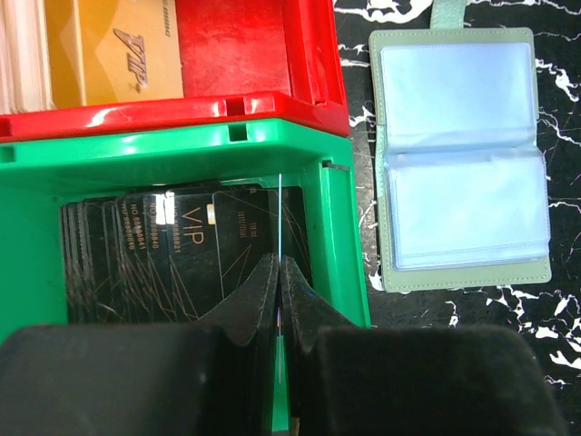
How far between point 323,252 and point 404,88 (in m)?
0.114

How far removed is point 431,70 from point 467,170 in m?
0.065

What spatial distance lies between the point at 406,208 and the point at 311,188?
0.204ft

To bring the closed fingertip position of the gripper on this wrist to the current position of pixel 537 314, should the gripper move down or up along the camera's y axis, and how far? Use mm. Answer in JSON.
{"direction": "down", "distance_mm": 41}

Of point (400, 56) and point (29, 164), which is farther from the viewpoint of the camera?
point (400, 56)

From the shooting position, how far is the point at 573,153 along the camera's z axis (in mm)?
226

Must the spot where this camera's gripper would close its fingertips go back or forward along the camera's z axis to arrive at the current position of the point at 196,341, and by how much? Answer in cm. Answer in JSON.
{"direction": "back", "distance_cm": 11.0}

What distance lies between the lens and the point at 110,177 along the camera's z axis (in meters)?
0.167

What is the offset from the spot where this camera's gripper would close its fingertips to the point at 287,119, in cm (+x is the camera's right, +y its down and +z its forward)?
(0.3, -5.9, -0.5)

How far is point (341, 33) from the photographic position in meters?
0.221

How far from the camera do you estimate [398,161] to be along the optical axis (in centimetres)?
21.3

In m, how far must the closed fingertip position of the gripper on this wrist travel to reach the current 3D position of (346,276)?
0.044

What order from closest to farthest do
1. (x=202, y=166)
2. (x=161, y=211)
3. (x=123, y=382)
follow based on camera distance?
1. (x=123, y=382)
2. (x=202, y=166)
3. (x=161, y=211)

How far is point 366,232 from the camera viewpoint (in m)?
0.219

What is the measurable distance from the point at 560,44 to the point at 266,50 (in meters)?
0.190

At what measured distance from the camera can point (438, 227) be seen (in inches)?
8.37

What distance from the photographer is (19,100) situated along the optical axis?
0.515ft

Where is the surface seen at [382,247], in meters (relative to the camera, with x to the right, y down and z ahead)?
(0.060, 0.016, 0.216)

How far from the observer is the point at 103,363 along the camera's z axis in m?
0.031

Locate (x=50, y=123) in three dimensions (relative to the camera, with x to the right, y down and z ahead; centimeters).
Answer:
(-8.9, -3.7, 13.4)

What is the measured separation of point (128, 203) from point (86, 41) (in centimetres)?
8.4

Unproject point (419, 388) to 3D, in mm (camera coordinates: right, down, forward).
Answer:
(12, 14, 30)

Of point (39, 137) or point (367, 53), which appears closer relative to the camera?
point (39, 137)

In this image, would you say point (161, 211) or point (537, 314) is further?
point (537, 314)

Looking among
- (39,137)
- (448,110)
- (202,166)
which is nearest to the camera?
(39,137)

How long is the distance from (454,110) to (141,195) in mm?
189

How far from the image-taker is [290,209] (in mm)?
208
